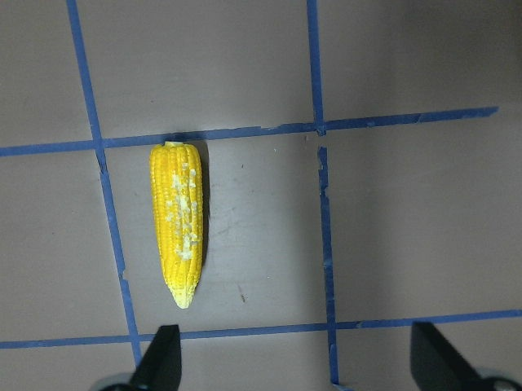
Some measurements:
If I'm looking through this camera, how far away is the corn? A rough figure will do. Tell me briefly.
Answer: In camera coordinates, the corn has a depth of 37 centimeters.
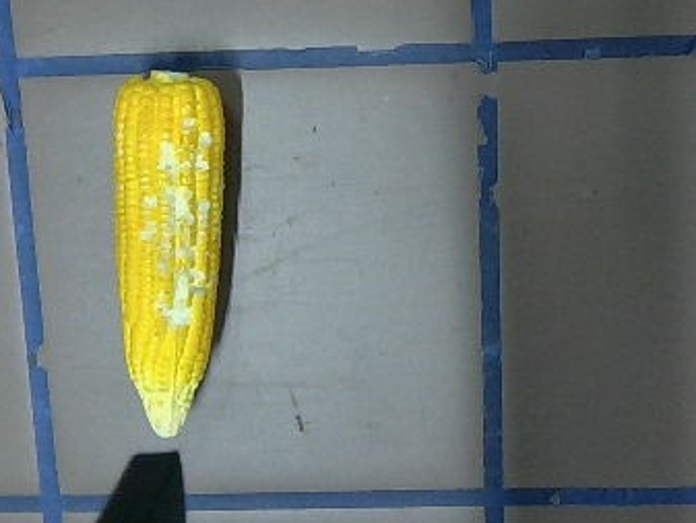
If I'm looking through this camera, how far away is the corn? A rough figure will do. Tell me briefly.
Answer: In camera coordinates, the corn has a depth of 44 centimeters.
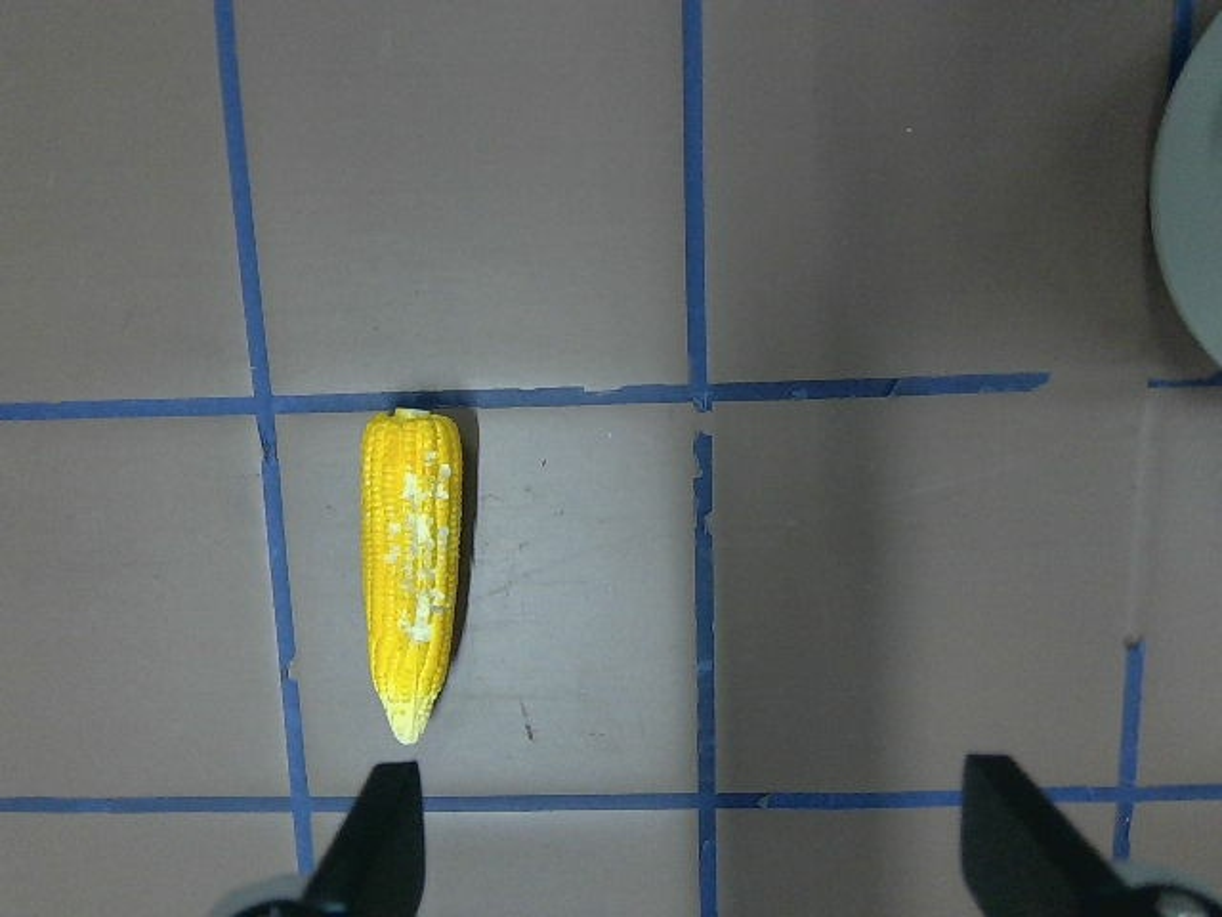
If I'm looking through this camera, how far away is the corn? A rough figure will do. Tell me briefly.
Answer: In camera coordinates, the corn has a depth of 45 centimeters.
